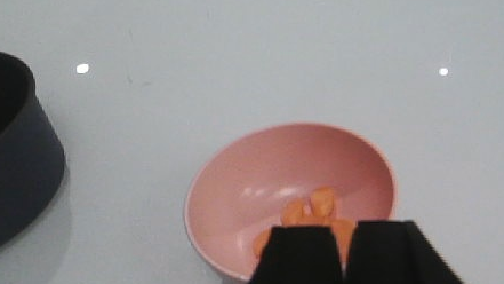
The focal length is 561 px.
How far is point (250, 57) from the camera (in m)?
0.581
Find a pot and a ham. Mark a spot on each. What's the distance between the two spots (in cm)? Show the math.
Pot: pixel (2, 160), depth ≈ 38.2 cm
Ham: pixel (317, 206), depth ≈ 40.6 cm
Difference in the image plane ≈ 21.4 cm
Depth difference = 40.6 − 38.2 = 2.4 cm
Distance = √(difference in the image plane² + depth difference²) = √(21.4² + 2.4²) = 21.5 cm
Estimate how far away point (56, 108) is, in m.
0.539
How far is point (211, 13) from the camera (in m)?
0.657
